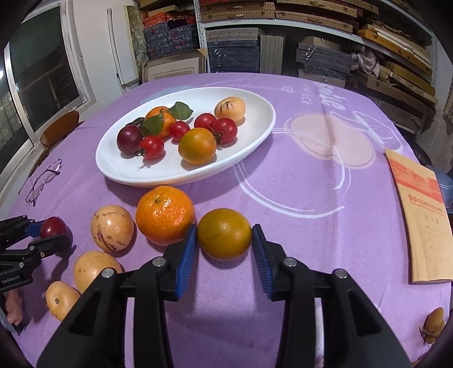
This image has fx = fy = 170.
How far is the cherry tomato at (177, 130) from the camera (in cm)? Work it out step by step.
True size ≈ 2.6 cm
Edges: (171, 137), (185, 122)
Size in pixels = sqrt((185 - 171)^2 + (137 - 122)^2) = 21 px
Depth = focal length * true size / size in pixels = 170 * 2.6 / 21 = 21.0 cm
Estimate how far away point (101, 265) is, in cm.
9.5
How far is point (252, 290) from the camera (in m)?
0.109
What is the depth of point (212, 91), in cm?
29.6
